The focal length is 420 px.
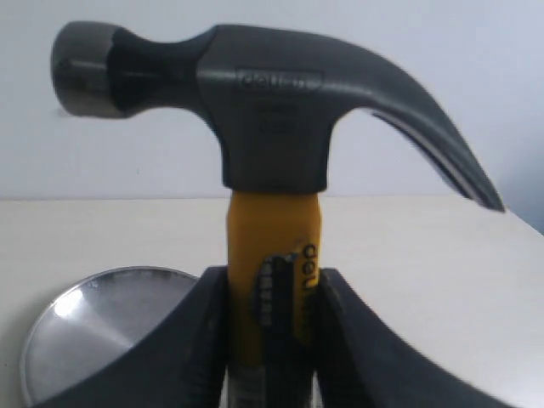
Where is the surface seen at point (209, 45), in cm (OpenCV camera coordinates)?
(-1.3, -2.9, 8.8)

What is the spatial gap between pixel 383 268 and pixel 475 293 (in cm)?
14.0

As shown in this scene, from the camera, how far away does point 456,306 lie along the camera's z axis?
23.20 inches

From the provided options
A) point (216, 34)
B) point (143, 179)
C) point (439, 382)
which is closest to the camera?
point (439, 382)

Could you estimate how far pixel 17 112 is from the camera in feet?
1.62

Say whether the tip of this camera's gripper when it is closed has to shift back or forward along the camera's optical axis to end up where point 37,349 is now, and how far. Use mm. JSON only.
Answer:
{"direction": "forward", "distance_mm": 252}

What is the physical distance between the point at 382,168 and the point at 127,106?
726mm

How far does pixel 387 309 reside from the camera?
0.55 meters

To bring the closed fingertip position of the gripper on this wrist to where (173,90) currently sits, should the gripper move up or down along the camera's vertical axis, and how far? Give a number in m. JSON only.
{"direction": "up", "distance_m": 0.052}

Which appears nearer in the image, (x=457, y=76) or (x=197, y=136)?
(x=197, y=136)

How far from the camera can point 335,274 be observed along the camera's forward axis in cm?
11.0

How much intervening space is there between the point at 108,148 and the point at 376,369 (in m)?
0.56

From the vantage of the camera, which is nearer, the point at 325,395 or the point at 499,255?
the point at 325,395

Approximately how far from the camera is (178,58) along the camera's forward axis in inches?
3.47

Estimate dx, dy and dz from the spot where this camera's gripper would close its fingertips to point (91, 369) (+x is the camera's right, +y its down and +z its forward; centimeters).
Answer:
(-16.4, 13.5, 26.4)

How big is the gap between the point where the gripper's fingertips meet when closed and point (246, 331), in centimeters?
2.0

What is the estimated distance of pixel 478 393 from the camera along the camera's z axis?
63 millimetres

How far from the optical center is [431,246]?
2.326 feet

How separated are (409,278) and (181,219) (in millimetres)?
350

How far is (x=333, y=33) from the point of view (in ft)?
1.92

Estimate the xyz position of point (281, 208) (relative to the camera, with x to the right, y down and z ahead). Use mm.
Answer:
(3, 5, 96)

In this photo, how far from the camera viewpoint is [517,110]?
31.52 inches

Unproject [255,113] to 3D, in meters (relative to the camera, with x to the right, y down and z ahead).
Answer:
(-0.003, -0.015, 0.089)

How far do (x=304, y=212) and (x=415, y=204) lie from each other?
0.79 metres

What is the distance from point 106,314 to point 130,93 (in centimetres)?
40.1

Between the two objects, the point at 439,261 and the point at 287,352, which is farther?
the point at 439,261

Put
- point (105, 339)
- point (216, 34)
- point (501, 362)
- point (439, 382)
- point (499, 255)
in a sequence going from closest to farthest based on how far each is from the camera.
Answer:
point (439, 382)
point (216, 34)
point (105, 339)
point (501, 362)
point (499, 255)
